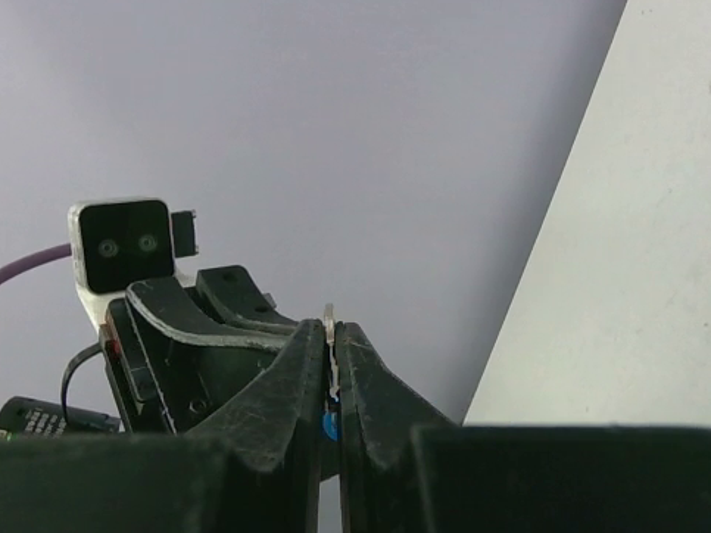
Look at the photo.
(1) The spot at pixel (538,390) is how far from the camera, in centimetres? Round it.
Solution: 70 centimetres.
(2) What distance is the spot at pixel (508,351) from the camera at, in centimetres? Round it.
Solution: 78 centimetres.
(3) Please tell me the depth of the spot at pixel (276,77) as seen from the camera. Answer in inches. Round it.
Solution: 28 inches.
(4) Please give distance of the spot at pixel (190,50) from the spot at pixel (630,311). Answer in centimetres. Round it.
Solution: 57 centimetres.
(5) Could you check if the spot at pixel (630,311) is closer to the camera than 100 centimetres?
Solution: Yes.
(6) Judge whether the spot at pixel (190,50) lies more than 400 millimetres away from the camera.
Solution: Yes.
